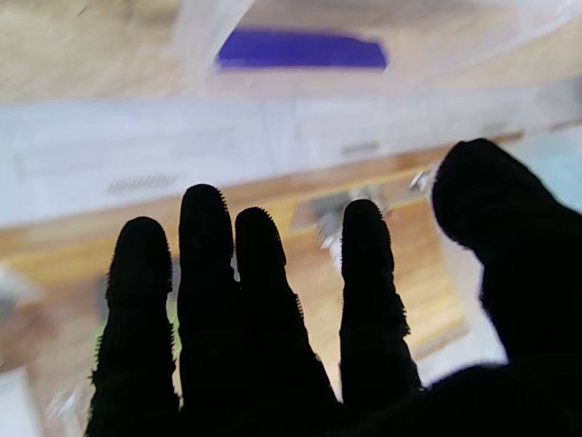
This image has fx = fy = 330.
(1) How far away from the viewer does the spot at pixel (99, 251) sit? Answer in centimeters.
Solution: It's 39.8 centimeters away.
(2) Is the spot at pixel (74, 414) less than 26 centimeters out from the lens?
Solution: no
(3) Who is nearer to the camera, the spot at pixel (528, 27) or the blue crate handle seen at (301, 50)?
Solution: Pretty sure it's the blue crate handle seen at (301, 50).
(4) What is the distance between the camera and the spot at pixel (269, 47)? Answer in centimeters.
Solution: 29.0 centimeters, roughly.
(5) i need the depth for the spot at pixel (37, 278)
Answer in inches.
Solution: Approximately 14.6 inches.
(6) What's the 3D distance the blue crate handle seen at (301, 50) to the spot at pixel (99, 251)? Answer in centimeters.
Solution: Around 32.6 centimeters, point to point.
